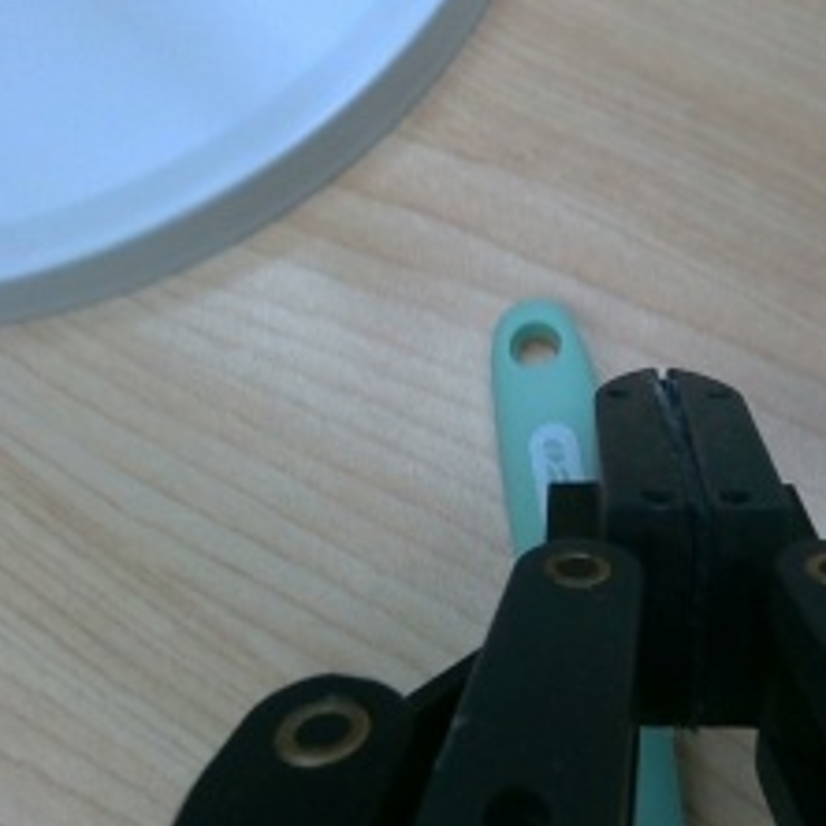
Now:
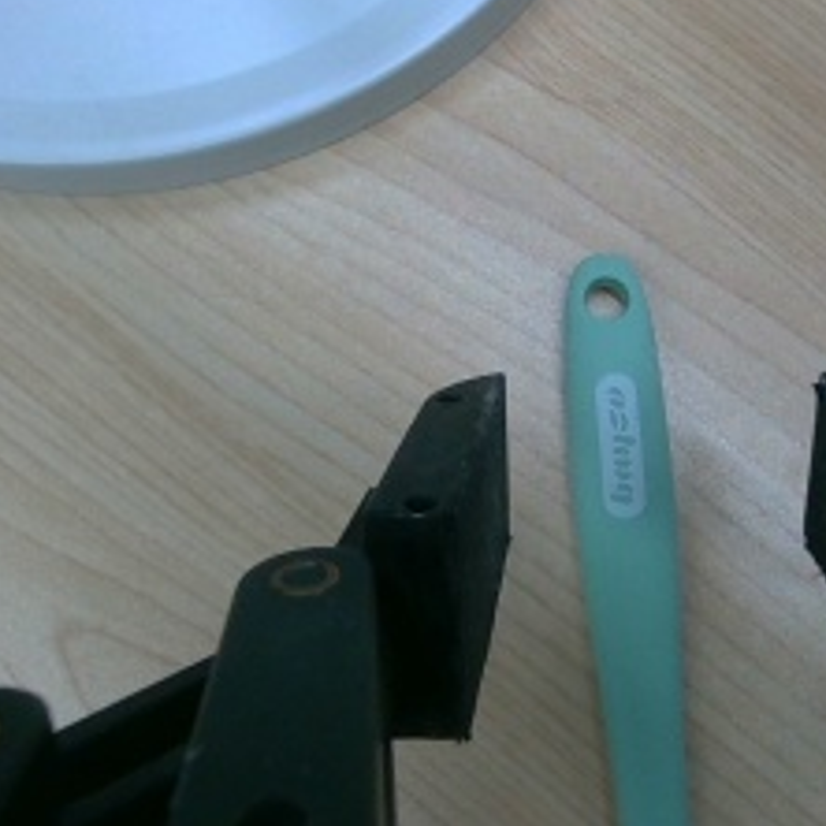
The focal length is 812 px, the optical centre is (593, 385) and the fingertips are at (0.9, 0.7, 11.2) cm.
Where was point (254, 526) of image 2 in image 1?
[154, 662]
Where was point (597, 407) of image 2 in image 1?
[533, 464]
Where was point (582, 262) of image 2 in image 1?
[506, 313]
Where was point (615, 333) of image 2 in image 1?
[547, 381]
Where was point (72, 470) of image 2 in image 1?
out of view
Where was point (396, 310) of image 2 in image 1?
[312, 397]
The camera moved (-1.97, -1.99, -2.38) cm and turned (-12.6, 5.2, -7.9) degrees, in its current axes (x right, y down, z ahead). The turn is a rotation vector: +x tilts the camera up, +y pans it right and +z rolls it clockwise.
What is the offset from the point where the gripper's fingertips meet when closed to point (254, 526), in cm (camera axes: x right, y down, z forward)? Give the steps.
In image 1: (154, 662)
Lens distortion: small
Corrected for the turn = (154, 662) rotated by (12.6, -5.2, 7.9) degrees = (52, 416)
Disparity in x = 52 − 254 = -202 px
Pixels from centre = 52 − 593 = -541 px
Depth = (focal length × move right − pixels from centre × move ahead) / disparity = (812 × (-1.97) − (-541) × (-2.38)) / (-202) = (-1599.64 − 1287.58) / (-202) = -2887.22 / (-202) = 14.3 cm
Right of the camera = (x − centre x) × depth / focal length = (254 − 593) × 14.3 / 812 = -6.0 cm
Down from the camera = (y − centre y) × depth / focal length = (526 − 385) × 14.3 / 812 = 2.5 cm
From the fingertips = (right, down, depth) − fingertips = (-6.0, 2.5, 14.3) − (0.9, 0.7, 11.2) = (-6.9, 1.8, 3.1) cm
Between the fingers? no
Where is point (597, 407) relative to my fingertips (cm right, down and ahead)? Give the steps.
In image 1: (533, 464)
Lens distortion: small
Corrected for the turn = (533, 464) rotated by (12.6, -5.2, 7.9) degrees = (460, 271)
Disparity in x = 460 − 597 = -137 px
Pixels from centre = 460 − 593 = -133 px
Depth = (focal length × move right − pixels from centre × move ahead) / disparity = (812 × (-1.97) − (-133) × (-2.38)) / (-137) = (-1599.64 − 316.54) / (-137) = -1916.18 / (-137) = 14.0 cm
Right of the camera = (x − centre x) × depth / focal length = (597 − 593) × 14.0 / 812 = 0.1 cm
Down from the camera = (y − centre y) × depth / focal length = (407 − 385) × 14.0 / 812 = 0.4 cm
From the fingertips = (right, down, depth) − fingertips = (0.1, 0.4, 14.0) − (0.9, 0.7, 11.2) = (-0.8, -0.3, 2.8) cm
Between the fingers? no
